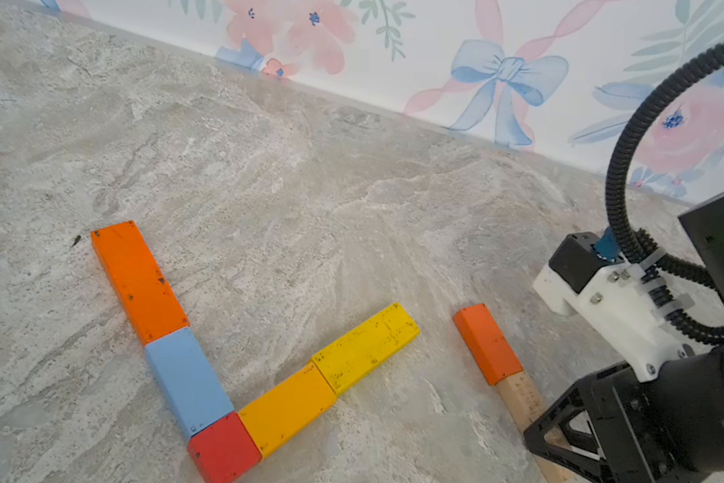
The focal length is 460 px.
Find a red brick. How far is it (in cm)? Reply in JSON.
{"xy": [226, 455], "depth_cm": 25.9}
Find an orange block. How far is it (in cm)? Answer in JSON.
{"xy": [157, 317], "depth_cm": 29.2}
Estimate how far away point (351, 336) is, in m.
0.33
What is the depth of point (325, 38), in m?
0.52
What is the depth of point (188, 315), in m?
0.31
